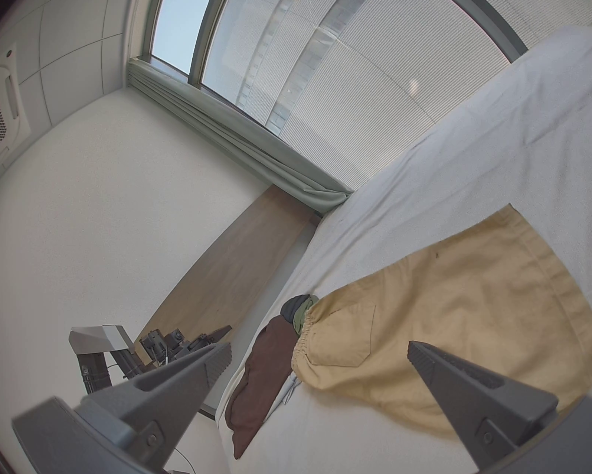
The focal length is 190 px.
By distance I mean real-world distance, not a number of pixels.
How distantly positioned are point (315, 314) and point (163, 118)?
1.912 m

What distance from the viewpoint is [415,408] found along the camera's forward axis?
13.3 centimetres

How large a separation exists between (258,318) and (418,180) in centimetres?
97.9

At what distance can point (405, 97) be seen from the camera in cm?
81.7

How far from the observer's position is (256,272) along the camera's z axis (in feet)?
3.633

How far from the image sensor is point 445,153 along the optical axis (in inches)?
18.16

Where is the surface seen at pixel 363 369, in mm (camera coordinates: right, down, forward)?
(92, 186, 223)

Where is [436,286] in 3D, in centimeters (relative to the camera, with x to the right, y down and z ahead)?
(20.1, 7.0, 22.6)

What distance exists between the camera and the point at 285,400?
363 millimetres

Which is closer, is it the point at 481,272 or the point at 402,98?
the point at 481,272

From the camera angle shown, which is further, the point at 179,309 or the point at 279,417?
the point at 179,309

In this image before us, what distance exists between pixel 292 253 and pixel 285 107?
1.006m

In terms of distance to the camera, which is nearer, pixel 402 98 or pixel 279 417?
pixel 279 417

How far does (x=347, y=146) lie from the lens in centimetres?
118.7

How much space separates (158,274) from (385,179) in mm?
1247

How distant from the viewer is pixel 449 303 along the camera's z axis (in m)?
0.191

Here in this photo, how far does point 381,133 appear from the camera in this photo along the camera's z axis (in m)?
1.022

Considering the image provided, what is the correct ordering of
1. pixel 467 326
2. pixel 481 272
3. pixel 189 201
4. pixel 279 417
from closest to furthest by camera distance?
1. pixel 467 326
2. pixel 481 272
3. pixel 279 417
4. pixel 189 201

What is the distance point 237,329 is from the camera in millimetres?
918

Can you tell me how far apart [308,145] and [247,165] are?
46.8cm

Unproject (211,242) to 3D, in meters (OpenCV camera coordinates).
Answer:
(-0.506, 0.030, 1.106)

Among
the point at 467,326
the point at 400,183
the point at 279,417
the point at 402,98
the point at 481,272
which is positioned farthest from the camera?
the point at 402,98

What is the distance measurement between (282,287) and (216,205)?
0.674 meters
